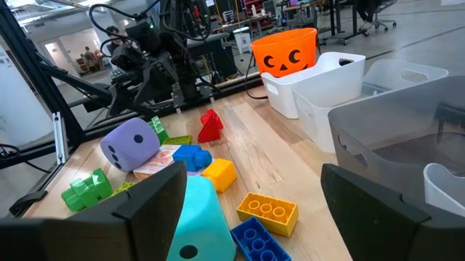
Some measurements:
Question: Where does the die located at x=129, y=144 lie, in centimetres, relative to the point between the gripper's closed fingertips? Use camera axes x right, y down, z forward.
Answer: (-19.9, 0.4, 32.0)

